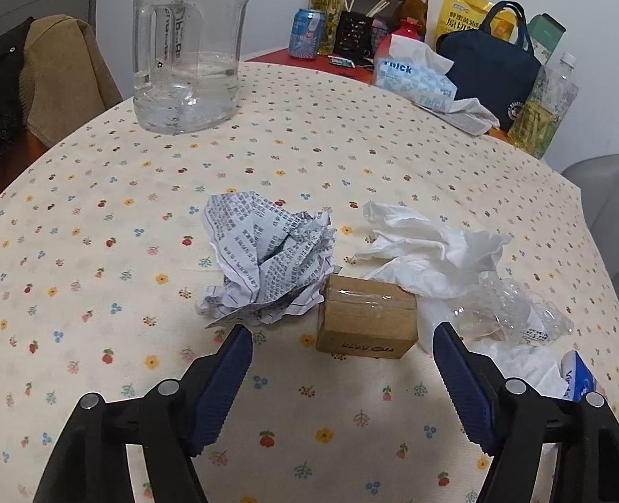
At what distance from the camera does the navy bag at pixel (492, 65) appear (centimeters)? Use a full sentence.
From the viewpoint of this photo, the navy bag at pixel (492, 65) is 42.5 cm away.

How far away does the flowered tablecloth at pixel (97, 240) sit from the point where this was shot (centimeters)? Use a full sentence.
Measured from the camera, the flowered tablecloth at pixel (97, 240) is 16.8 cm away.

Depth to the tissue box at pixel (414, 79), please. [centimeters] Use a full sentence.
The tissue box at pixel (414, 79) sits 41.5 cm from the camera.

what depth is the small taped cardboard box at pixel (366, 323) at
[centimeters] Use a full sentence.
Along the camera's viewing axis, the small taped cardboard box at pixel (366, 323) is 13.3 cm out.

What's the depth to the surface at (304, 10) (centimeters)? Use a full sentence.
From the lens, the surface at (304, 10) is about 47.2 cm away.

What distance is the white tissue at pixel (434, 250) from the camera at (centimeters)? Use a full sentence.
Relative to the camera, the white tissue at pixel (434, 250) sits at a depth of 15.1 cm.

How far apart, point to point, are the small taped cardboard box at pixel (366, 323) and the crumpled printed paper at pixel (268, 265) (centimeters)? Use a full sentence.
Between the small taped cardboard box at pixel (366, 323) and the crumpled printed paper at pixel (268, 265), the distance is 5.1 cm.

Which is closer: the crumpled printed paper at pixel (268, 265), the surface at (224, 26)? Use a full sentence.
Between the crumpled printed paper at pixel (268, 265) and the surface at (224, 26), the one more in the foreground is the crumpled printed paper at pixel (268, 265).

